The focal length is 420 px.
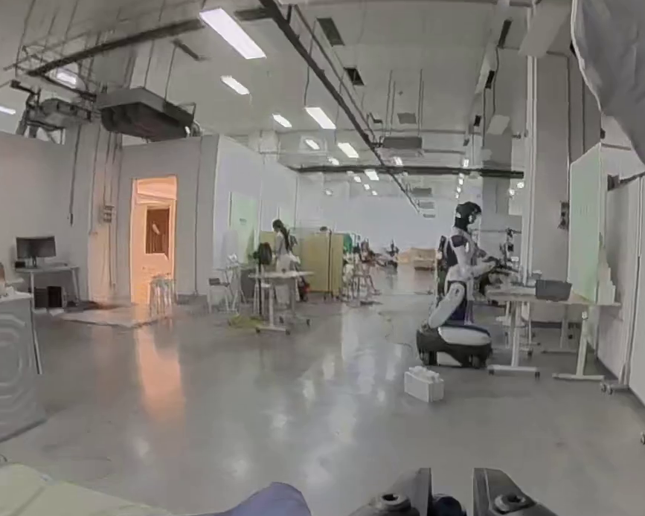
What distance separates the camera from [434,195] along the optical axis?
24.365 feet

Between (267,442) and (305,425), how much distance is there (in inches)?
12.78

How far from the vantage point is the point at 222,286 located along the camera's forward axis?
7004mm

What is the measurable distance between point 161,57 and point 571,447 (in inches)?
319.72

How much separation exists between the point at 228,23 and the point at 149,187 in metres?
4.21

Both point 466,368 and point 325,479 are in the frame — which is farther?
point 466,368

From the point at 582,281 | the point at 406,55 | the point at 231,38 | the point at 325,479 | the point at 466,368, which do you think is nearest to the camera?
the point at 325,479

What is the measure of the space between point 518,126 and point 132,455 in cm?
713.6

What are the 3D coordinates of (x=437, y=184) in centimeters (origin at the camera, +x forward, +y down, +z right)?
(743.9, -137.4, 203.8)

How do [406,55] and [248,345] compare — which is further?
[406,55]

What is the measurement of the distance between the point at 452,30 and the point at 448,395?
616.4 centimetres

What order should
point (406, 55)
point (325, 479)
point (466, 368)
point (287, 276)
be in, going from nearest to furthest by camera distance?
1. point (325, 479)
2. point (466, 368)
3. point (287, 276)
4. point (406, 55)

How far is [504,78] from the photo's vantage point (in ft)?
21.14

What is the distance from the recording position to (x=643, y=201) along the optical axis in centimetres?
253.1

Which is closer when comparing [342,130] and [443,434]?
[443,434]

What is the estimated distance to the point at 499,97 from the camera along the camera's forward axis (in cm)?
679.0

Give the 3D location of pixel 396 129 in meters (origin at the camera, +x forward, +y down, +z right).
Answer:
(8.016, -2.549, 1.360)

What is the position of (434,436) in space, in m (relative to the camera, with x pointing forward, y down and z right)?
(2.304, 1.067, 0.627)

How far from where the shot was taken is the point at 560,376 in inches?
124.60

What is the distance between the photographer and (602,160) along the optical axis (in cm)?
309.4

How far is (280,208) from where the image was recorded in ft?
25.72

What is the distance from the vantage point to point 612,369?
9.729 feet

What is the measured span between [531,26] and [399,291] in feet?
15.62
